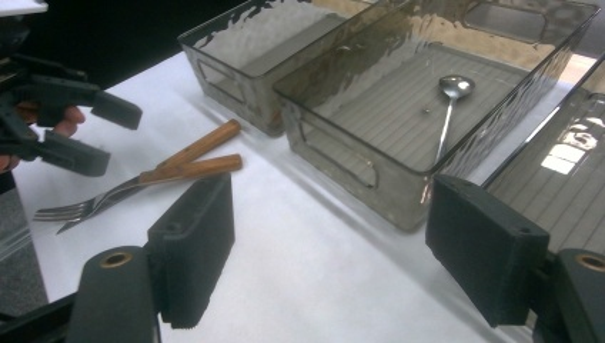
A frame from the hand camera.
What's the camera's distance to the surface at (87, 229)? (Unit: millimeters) Its depth is about 293 mm.
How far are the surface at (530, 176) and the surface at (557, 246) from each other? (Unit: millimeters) About 63 mm.
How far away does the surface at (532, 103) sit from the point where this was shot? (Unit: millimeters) 293 mm or so.
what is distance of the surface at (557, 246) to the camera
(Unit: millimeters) The surface at (557, 246) sits about 219 mm away.
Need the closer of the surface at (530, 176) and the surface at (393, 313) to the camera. The surface at (393, 313), it seems.
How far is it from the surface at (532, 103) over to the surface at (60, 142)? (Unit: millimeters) Best guess: 400 mm.
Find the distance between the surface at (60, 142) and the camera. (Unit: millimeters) Its depth is about 218 mm.
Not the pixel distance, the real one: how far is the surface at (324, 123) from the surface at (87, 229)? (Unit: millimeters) About 247 mm apart.
